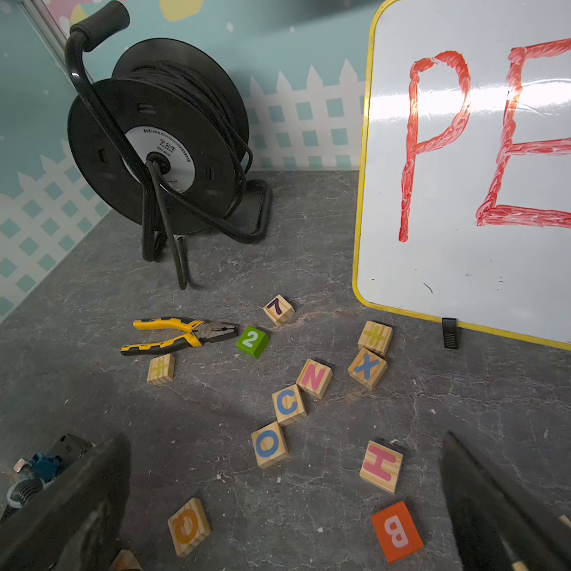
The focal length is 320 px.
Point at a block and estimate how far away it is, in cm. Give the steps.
Pixel: (398, 536)
Edges: (379, 540), (414, 524)
Size in pixels = √((414 − 379)² + (540 − 524)²) = 38 px
True size ≈ 3.0 cm
Distance from the camera = focal length × true size ÷ size in pixels = 320 × 3.0 ÷ 38 = 25.3 cm
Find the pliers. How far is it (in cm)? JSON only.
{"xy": [202, 331], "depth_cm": 43.6}
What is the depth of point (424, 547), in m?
0.25
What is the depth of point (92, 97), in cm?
36.1
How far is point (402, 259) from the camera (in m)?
0.34
